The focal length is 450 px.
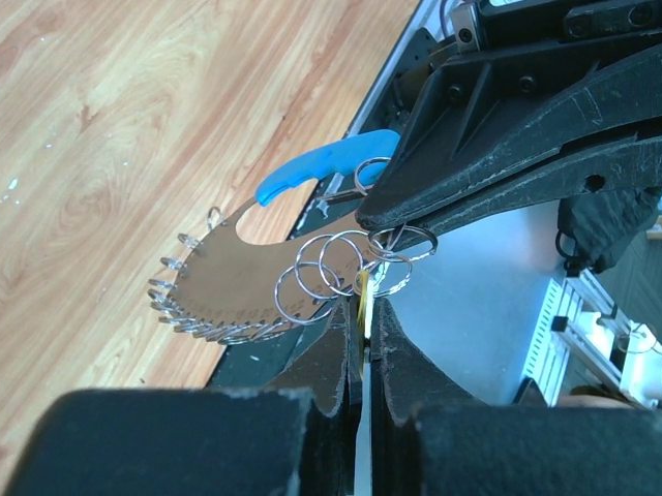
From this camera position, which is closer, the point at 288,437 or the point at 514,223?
the point at 288,437

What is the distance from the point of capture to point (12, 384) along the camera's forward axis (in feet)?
1.137

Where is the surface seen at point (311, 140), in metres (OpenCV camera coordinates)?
(-0.020, -0.119, 0.498)

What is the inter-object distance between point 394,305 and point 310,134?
0.228 m

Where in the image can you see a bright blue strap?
(321, 166)

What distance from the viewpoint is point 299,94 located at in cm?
49.1

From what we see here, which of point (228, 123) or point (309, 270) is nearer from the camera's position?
point (309, 270)

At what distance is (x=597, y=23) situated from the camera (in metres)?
0.137

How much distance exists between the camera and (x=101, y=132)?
1.260 ft

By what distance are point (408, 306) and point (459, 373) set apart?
0.466ft

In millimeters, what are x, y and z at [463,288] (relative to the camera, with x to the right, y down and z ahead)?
(191, 59, 627)

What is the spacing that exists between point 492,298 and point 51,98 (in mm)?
585

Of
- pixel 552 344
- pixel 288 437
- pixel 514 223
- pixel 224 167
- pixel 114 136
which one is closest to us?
pixel 288 437

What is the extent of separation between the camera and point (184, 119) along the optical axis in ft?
1.383

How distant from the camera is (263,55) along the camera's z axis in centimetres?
46.9

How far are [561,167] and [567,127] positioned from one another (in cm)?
1.5

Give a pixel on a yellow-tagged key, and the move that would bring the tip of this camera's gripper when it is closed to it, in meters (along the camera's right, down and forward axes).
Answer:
[365,295], offset (-0.001, -0.005, -0.016)

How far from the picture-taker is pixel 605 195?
73.0cm

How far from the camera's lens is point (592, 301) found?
2.693 feet
